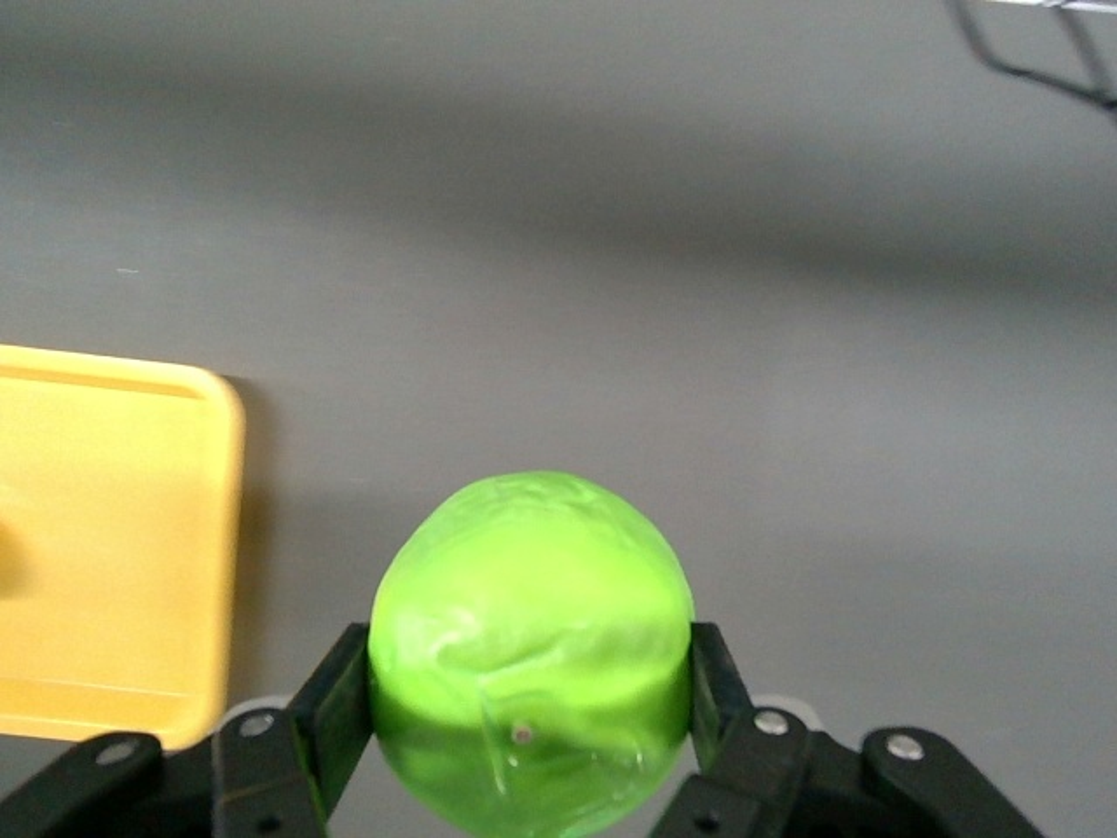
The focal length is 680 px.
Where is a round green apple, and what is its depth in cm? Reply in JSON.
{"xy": [533, 611], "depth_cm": 12.7}
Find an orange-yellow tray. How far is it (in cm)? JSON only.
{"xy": [117, 449], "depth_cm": 46.7}
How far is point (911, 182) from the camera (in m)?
0.458
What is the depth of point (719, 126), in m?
0.454
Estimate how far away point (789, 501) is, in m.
0.475
